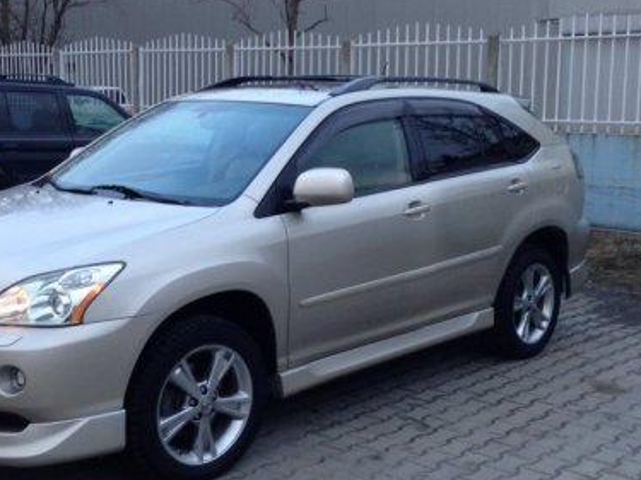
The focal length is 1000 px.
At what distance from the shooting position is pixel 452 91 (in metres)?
6.15

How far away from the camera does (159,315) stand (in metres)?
4.08

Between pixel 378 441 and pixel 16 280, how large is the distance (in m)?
2.01

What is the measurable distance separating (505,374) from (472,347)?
0.60 meters

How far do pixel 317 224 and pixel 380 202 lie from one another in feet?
1.74

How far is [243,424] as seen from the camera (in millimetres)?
4538

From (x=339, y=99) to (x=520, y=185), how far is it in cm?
152

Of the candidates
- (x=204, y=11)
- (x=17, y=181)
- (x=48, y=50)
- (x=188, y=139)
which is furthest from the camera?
(x=204, y=11)

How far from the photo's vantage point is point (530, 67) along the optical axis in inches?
439

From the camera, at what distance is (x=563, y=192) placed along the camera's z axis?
662cm

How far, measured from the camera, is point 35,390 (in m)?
3.80

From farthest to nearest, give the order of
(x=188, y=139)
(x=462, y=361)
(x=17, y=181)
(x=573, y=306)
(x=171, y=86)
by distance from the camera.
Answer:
(x=171, y=86), (x=17, y=181), (x=573, y=306), (x=462, y=361), (x=188, y=139)

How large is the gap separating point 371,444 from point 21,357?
189 cm

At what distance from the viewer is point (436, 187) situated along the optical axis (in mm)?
5609

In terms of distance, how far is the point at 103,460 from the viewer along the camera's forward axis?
4655 mm

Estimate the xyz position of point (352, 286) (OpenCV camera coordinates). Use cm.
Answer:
(16, 23, 501)

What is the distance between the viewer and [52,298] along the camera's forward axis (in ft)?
12.8

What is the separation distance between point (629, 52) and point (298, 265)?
22.1 feet

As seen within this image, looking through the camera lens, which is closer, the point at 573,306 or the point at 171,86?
the point at 573,306

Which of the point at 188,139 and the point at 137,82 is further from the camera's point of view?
the point at 137,82

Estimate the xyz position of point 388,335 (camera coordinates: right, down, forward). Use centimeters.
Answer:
(36, 51, 534)

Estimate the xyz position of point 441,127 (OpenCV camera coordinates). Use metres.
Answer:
(0.71, -0.66, 5.89)

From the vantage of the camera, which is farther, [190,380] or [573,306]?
[573,306]
